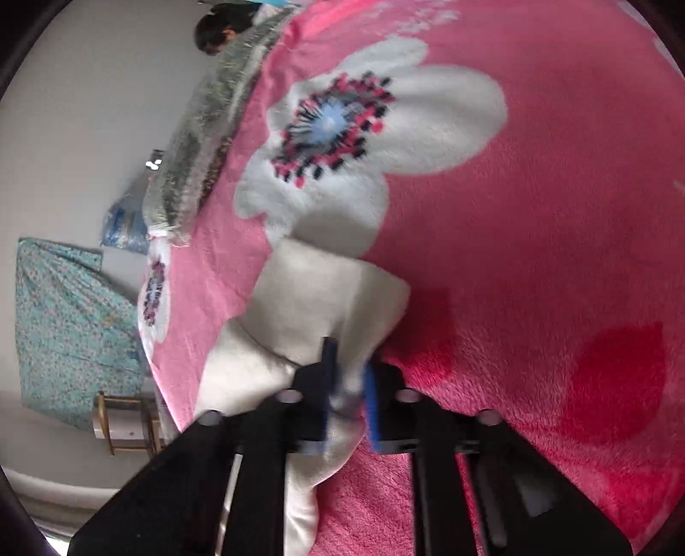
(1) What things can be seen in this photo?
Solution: A pale cloth item, a pink floral blanket, a clear plastic-wrapped bundle, a hanging patterned cloth, part of a person and a black gripper.
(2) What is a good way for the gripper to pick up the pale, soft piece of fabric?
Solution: Pinch a fold and lift gently.
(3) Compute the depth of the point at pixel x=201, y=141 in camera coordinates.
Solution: Estimated at 308 mm.
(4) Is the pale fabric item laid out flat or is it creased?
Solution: It is creased and bunched up near the gripper.
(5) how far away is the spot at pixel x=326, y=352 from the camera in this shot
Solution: About 107 mm.
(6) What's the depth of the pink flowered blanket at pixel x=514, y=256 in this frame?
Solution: It's roughly 98 mm from the lens.
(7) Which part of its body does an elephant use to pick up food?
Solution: Its trunk.
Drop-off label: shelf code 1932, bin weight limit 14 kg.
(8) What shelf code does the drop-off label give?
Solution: The shelf code is 1932.
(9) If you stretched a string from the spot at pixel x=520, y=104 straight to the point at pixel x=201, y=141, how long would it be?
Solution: About 389 mm, straight-line.
